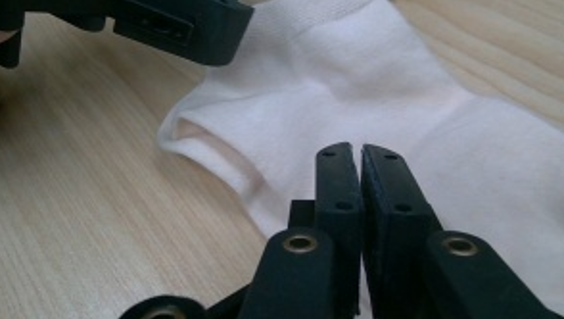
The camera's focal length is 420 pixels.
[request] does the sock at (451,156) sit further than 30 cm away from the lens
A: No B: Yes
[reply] A
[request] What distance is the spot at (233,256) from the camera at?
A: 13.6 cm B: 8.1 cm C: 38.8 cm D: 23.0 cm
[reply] A
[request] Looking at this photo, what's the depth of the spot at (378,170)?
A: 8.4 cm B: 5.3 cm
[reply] A
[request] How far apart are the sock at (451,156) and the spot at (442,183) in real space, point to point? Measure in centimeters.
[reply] 1.0 cm
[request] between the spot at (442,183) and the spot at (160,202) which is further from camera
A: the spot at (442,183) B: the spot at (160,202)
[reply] B
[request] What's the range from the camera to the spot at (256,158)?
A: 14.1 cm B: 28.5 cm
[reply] A
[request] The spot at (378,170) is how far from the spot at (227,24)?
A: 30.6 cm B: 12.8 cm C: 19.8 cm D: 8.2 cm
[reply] D
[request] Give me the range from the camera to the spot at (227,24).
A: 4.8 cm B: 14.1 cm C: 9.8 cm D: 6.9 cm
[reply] B
